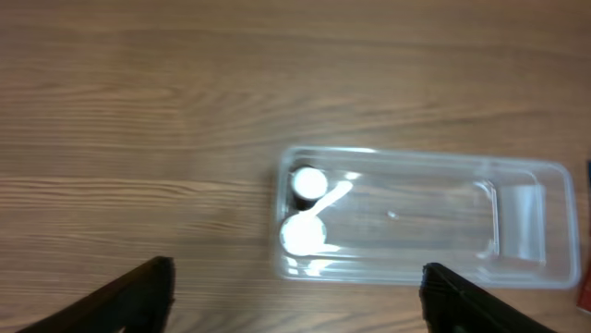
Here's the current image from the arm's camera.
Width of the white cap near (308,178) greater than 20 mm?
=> Yes
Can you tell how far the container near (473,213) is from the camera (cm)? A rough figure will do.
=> About 41 cm
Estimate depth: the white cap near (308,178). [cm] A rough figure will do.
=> About 28 cm
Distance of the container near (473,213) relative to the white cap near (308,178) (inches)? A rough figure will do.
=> About 11 in
